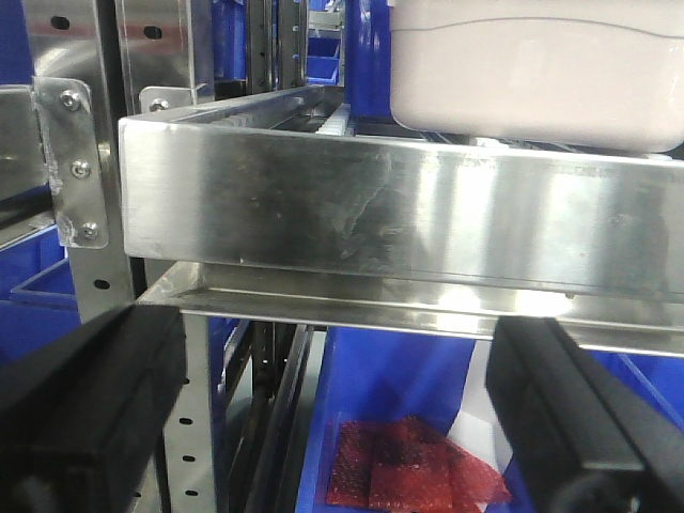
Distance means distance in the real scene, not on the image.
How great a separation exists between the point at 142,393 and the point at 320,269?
0.576 feet

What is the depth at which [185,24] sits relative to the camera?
0.340 metres

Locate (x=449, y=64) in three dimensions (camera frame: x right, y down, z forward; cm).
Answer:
(10.7, -15.5, 48.3)

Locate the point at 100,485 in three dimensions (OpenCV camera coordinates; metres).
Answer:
(-0.032, 0.035, 0.074)

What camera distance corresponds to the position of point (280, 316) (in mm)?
286

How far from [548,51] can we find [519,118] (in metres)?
0.058

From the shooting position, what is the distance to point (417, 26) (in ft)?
1.584

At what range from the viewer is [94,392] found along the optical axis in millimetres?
83

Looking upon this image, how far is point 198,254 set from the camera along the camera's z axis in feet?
0.857

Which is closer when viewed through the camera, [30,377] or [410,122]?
[30,377]

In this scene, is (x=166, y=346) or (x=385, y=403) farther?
(x=385, y=403)

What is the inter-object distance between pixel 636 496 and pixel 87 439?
74mm

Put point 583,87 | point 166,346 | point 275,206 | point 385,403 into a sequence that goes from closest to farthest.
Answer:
point 166,346 → point 275,206 → point 583,87 → point 385,403

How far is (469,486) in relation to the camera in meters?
0.755

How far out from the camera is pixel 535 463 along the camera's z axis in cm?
8.8

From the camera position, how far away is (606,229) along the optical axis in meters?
0.254

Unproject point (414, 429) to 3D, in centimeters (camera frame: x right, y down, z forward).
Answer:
(13.2, 31.1, 85.3)

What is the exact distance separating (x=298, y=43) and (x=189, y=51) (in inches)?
23.91

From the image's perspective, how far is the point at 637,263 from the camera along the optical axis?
25.7cm

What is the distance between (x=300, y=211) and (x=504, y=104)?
299mm

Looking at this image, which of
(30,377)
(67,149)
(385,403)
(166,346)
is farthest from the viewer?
(385,403)

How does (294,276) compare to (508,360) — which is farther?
(294,276)

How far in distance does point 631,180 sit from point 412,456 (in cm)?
67.8
